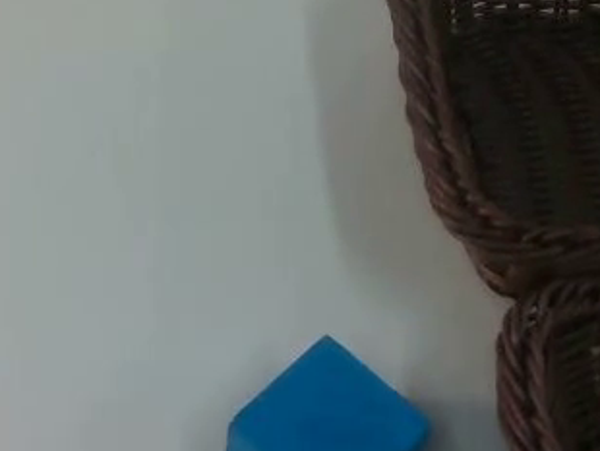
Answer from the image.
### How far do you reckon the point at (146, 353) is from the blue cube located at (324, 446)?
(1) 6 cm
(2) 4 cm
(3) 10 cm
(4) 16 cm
3

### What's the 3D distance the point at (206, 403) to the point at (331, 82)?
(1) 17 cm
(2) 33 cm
1

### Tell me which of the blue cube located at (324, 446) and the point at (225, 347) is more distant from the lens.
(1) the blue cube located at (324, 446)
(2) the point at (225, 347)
2

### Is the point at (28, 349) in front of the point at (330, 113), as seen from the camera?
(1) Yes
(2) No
1

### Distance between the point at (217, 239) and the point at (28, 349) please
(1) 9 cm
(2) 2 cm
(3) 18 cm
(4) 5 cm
1

